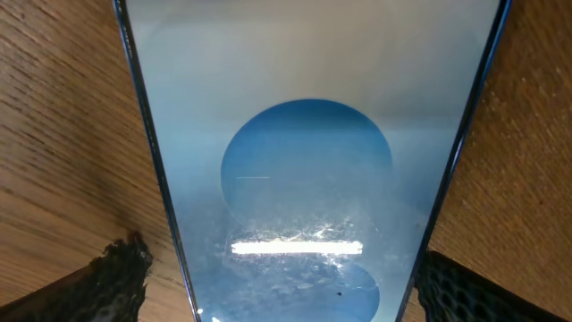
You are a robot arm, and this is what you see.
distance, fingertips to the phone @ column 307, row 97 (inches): 2.3
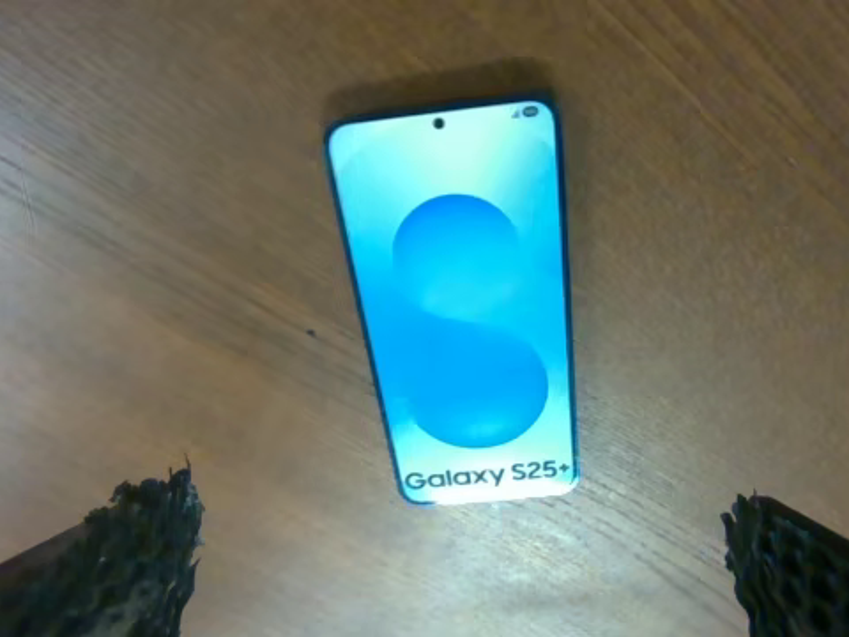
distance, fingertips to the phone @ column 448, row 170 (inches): 4.9
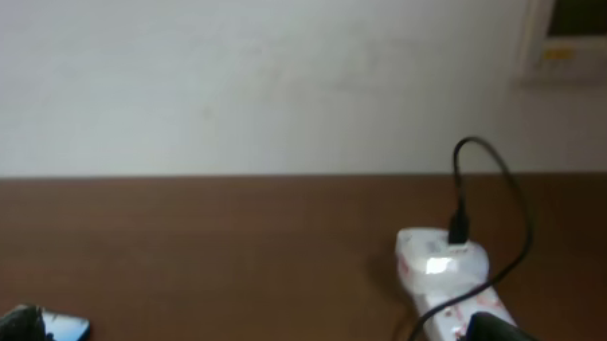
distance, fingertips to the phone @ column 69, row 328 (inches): 13.1
